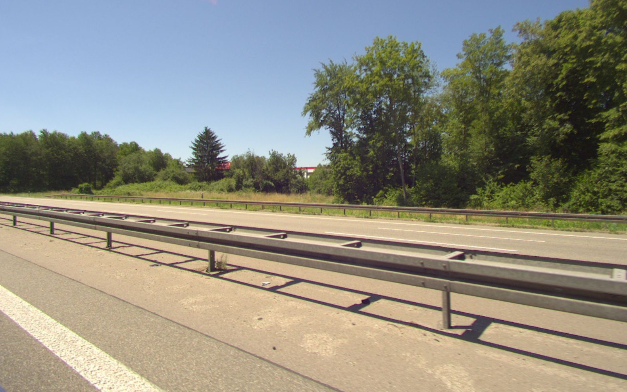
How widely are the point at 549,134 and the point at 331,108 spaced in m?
23.5

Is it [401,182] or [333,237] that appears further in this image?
[401,182]

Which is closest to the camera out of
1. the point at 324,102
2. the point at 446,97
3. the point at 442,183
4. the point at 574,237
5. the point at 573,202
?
the point at 574,237

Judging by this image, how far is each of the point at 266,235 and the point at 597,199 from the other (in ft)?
101

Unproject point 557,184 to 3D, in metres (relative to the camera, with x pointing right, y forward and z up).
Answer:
(20.98, 35.16, 1.03)

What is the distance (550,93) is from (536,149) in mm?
5655

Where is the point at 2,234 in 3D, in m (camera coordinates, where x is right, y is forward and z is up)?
(-9.63, 11.87, -1.16)

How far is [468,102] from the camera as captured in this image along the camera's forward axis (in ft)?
146

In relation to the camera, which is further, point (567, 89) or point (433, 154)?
point (433, 154)

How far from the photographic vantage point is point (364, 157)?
152 feet

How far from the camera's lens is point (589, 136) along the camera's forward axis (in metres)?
39.0

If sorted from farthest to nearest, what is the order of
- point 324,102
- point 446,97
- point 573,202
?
1. point 324,102
2. point 446,97
3. point 573,202

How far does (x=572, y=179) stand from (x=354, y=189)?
2115cm

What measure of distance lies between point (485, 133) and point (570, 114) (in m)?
7.99

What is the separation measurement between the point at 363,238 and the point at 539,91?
30.8 metres

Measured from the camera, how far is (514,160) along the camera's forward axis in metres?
39.4

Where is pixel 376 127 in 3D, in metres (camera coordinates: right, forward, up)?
(7.64, 48.72, 8.16)

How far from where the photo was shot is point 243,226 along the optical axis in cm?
1601

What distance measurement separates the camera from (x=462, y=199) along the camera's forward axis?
3836cm

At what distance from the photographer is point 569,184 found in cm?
3585

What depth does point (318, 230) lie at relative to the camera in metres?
15.4

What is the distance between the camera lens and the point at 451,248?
33.4 ft
